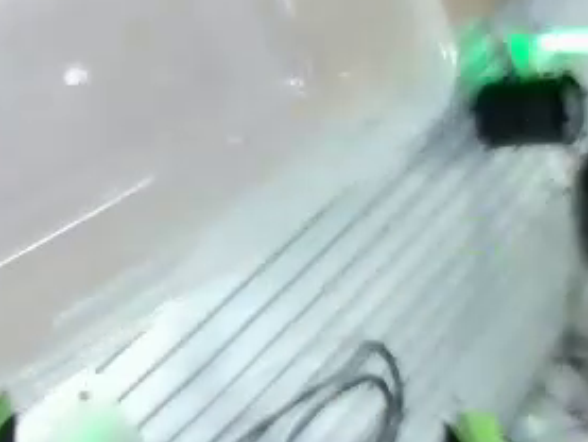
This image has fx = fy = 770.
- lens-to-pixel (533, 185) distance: 90.7 cm
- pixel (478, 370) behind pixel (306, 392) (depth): 17.2 cm
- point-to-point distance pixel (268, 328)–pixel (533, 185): 42.3 cm
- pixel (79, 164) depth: 39.6 cm
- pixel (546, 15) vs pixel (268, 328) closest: Pixel (268, 328)
